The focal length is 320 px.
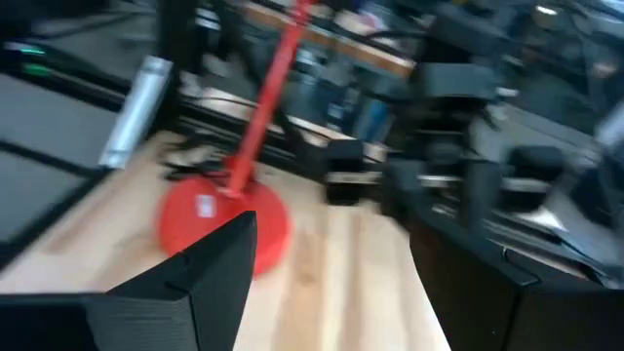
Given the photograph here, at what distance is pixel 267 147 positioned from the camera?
0.49 meters

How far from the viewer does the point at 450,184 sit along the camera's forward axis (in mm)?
247

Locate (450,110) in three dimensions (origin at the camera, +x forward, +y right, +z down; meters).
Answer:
(0.228, 0.101, -0.044)

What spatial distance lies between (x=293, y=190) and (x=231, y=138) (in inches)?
4.82

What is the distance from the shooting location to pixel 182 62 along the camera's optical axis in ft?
1.37

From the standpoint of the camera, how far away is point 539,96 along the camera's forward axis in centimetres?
436.2

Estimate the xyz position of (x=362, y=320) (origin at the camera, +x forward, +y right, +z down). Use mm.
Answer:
(328, 53, 153)

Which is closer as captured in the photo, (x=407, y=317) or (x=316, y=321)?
(x=316, y=321)

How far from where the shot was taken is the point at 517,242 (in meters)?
0.52

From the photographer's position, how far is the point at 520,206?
0.852 feet

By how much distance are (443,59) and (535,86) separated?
5.19 meters

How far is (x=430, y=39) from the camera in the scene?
0.868 feet

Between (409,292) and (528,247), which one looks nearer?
(409,292)

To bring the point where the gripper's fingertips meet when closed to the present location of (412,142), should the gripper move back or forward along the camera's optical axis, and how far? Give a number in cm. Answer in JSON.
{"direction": "forward", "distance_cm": 14.2}

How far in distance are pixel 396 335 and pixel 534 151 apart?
220mm

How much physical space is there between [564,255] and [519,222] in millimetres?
80

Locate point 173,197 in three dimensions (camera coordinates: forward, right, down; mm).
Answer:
(341, -148, 27)

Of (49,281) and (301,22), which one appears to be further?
(301,22)

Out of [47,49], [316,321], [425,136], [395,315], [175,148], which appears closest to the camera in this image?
[425,136]

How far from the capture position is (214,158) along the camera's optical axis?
16.48 inches

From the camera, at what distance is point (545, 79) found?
4276 mm

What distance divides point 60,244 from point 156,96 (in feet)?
0.70

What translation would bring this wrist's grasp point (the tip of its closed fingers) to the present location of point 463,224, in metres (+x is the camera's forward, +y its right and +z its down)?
(0.113, 0.097, 0.018)

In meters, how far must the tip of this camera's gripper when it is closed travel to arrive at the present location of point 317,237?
0.30

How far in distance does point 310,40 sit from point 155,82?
40.40 inches

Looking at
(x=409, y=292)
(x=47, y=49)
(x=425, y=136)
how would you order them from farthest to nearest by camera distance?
1. (x=47, y=49)
2. (x=409, y=292)
3. (x=425, y=136)

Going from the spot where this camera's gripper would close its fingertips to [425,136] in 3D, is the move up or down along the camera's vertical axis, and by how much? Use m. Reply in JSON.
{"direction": "up", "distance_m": 0.046}
